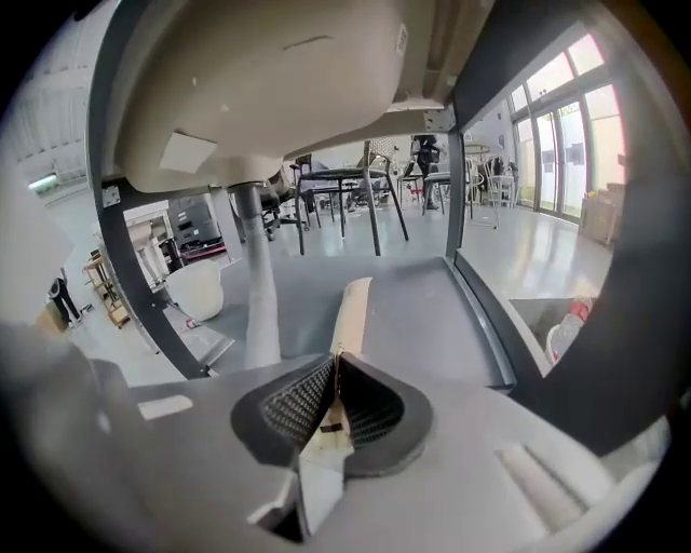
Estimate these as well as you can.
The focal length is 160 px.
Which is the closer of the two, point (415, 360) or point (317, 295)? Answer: point (415, 360)
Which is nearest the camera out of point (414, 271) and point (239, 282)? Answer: point (414, 271)
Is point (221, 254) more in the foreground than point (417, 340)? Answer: No
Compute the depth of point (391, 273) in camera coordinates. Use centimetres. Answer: 27.9
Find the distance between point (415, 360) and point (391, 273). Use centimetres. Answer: 16.7
